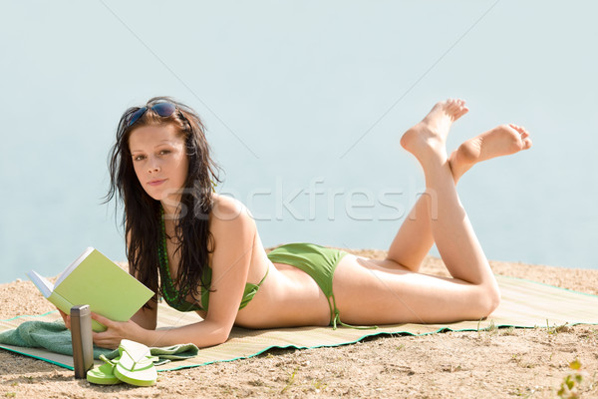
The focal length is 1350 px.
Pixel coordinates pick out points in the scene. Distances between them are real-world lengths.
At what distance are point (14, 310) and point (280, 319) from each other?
254 cm

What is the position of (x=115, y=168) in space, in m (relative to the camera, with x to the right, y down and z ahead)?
(-0.95, -0.16, 6.93)

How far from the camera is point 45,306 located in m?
9.43

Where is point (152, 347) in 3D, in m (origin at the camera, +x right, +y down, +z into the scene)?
(-0.70, 0.71, 6.42)

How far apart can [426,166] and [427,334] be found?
4.03 ft

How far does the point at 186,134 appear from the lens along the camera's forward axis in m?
6.68

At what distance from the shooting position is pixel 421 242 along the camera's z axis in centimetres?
835

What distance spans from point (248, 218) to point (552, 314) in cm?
293

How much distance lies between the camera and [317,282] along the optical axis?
294 inches

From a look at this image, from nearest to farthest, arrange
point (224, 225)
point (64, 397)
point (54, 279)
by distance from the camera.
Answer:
point (64, 397), point (224, 225), point (54, 279)

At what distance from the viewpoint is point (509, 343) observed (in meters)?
6.79

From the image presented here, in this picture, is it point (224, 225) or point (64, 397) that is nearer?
point (64, 397)

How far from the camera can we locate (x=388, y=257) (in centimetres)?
846

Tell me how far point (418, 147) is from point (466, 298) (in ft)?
3.20

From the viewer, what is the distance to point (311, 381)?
5.75 meters

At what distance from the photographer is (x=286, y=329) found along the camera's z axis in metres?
7.45

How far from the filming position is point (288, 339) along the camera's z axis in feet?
22.8

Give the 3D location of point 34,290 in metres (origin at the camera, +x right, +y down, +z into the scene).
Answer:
(-2.02, 0.70, 10.27)

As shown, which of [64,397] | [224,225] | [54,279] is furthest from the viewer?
[54,279]

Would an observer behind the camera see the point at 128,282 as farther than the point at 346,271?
No

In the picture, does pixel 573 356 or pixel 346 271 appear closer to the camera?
pixel 573 356

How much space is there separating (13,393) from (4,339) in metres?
1.66

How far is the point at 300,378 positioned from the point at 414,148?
2700 mm
